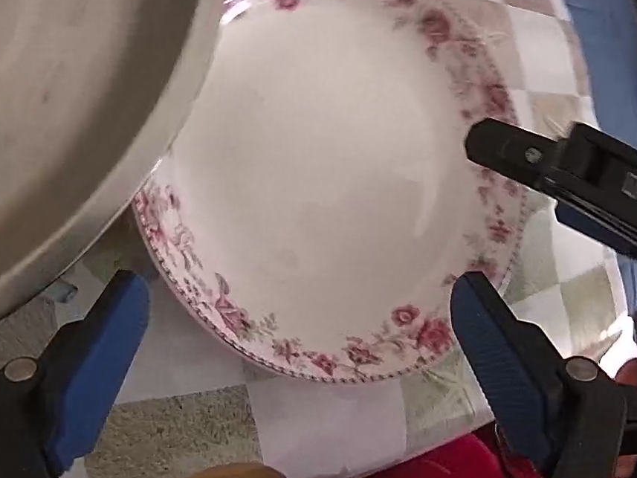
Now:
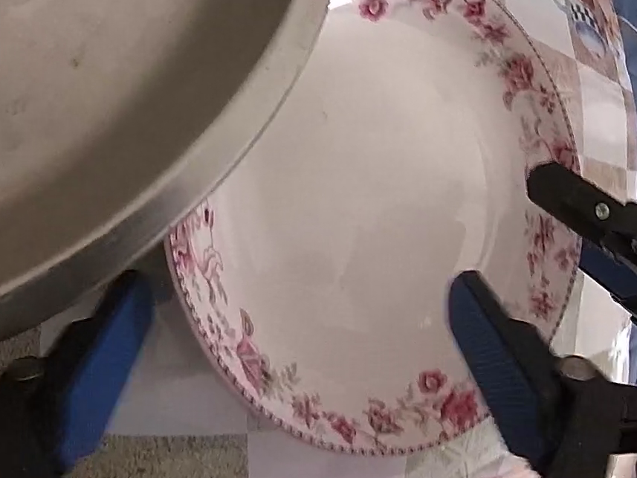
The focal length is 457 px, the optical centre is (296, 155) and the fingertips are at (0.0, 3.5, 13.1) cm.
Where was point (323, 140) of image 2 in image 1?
[264, 119]
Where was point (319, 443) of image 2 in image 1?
[301, 376]
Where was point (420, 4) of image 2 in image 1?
out of view
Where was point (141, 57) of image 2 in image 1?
[94, 84]
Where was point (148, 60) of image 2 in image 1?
[99, 85]
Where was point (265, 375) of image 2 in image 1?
[245, 324]
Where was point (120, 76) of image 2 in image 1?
[80, 102]
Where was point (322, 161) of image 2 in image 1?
[265, 137]
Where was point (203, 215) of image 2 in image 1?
[168, 199]
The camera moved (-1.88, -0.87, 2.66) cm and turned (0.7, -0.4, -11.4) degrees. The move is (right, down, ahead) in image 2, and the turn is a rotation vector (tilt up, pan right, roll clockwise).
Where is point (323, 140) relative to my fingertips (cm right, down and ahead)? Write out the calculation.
In image 1: (264, 119)
Lens distortion: small
Corrected for the turn = (264, 119) rotated by (-0.7, 0.4, 11.4) degrees = (274, 119)
Shift in x = 274 - 323 = -49 px
Pixels from centre = 274 - 296 = -22 px
Depth = (focal length · move right - pixels from centre · move ahead) / shift = (457 · (-1.88) - (-22) · 2.66) / (-49) = (-859.16 - (-58.52)) / (-49) = -800.64 / (-49) = 16.3 cm
Right of the camera = (x - centre x) · depth / focal length = (323 - 296) · 16.3 / 457 = 1.0 cm
Down from the camera = (y - centre y) · depth / focal length = (140 - 155) · 16.3 / 457 = -0.5 cm
Offset = (right, down, depth) - fingertips = (1.0, -0.5, 16.3) - (0.0, 3.5, 13.1) = (1.0, -4.0, 3.2) cm
Between the fingers? no
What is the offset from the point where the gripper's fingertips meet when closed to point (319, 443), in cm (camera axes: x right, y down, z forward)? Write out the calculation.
In image 1: (301, 376)
Lens distortion: too large to triangulate
Depth by eye ≈ 11.2 cm
Right of the camera ≈ 0.7 cm
Down from the camera ≈ 8.3 cm
Offset = (right, down, depth) - fingertips = (0.7, 8.3, 11.2) - (0.0, 3.5, 13.1) = (0.7, 4.8, -1.9) cm
Between the fingers? no
